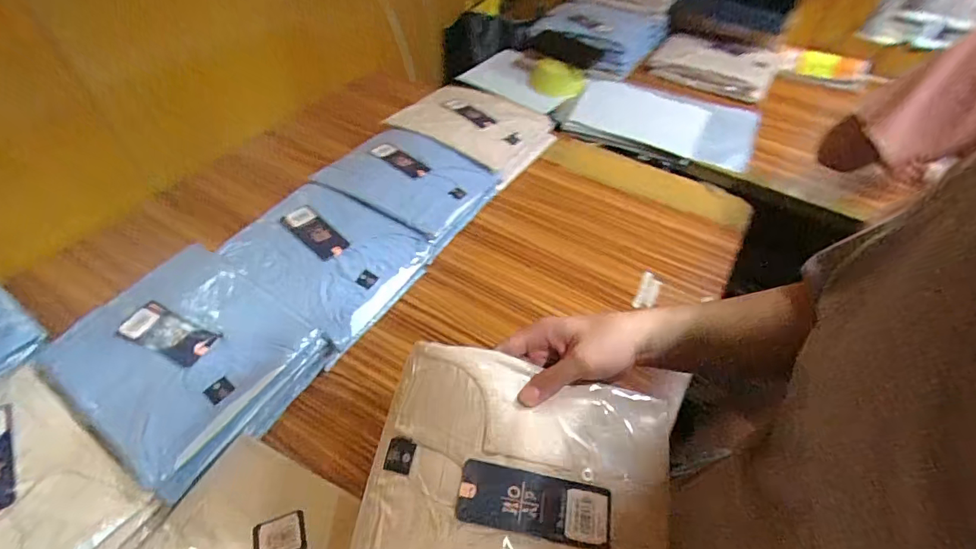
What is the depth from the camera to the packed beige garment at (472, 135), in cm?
90.9
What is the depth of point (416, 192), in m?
0.75
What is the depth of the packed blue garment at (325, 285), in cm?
65.2
